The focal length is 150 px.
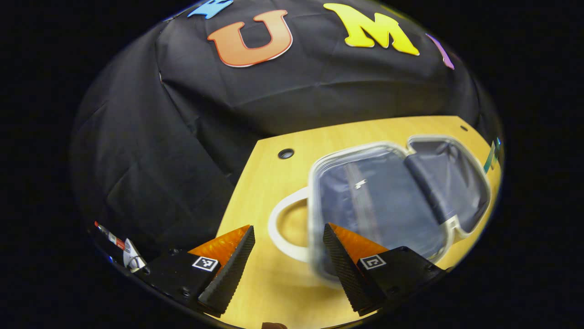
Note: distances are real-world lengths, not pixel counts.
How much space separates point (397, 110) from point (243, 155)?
2.308 ft

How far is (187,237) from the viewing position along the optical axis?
18.73 inches

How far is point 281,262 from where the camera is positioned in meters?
0.187

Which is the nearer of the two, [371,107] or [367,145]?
[367,145]

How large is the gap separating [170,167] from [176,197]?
14.0 cm

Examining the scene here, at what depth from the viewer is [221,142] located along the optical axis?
1.899 feet

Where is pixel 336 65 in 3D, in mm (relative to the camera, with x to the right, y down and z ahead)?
(149, -376, 342)

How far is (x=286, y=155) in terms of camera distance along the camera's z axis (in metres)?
0.435

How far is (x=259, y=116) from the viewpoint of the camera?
498 millimetres

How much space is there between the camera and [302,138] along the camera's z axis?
0.499 meters

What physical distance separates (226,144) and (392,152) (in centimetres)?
60.0

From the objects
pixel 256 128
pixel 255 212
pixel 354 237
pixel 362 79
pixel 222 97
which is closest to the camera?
pixel 354 237

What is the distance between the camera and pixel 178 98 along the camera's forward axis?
388mm

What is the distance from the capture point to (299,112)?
19.04 inches

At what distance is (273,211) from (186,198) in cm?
46.6

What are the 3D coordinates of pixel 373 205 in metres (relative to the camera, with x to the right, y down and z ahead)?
(0.128, 0.066, 0.191)

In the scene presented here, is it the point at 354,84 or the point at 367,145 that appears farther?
the point at 354,84

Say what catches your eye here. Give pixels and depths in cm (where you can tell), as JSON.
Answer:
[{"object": "suitcase", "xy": [392, 201], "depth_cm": 18.4}, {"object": "wooden table", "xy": [273, 283]}]
